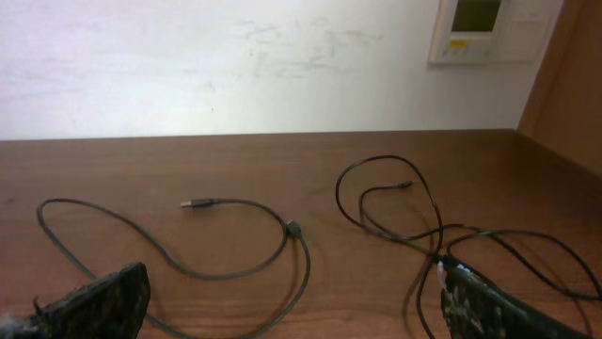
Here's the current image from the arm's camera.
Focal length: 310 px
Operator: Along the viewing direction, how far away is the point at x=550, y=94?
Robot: 60.6 centimetres
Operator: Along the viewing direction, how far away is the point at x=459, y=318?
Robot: 8.5 centimetres
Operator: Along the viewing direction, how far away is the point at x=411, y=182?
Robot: 46.7 centimetres
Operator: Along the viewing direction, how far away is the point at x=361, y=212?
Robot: 40.4 centimetres
